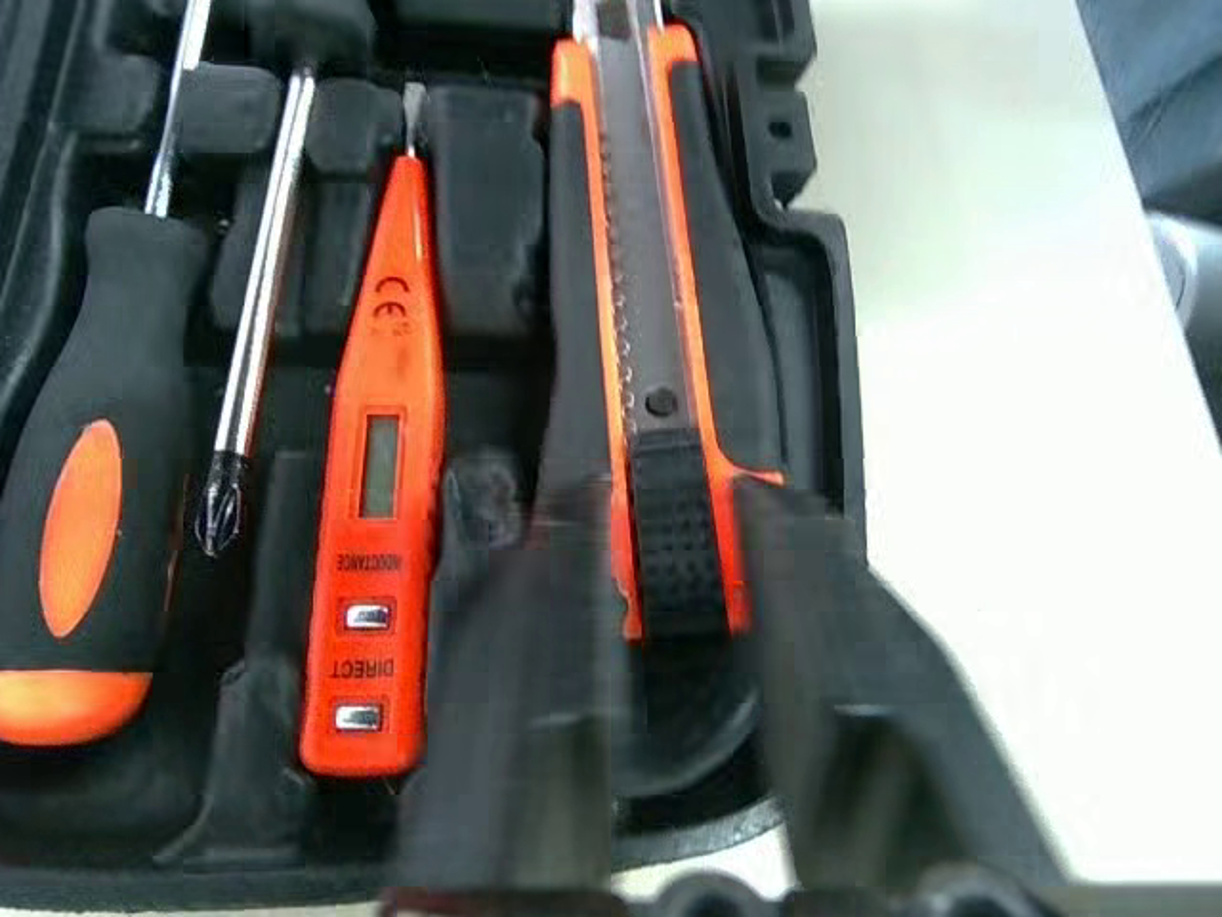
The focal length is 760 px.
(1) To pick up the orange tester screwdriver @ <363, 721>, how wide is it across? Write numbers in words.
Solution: two centimetres
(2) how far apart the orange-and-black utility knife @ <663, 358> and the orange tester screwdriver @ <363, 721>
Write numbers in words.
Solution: seven centimetres
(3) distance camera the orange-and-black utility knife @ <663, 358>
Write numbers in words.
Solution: eleven centimetres
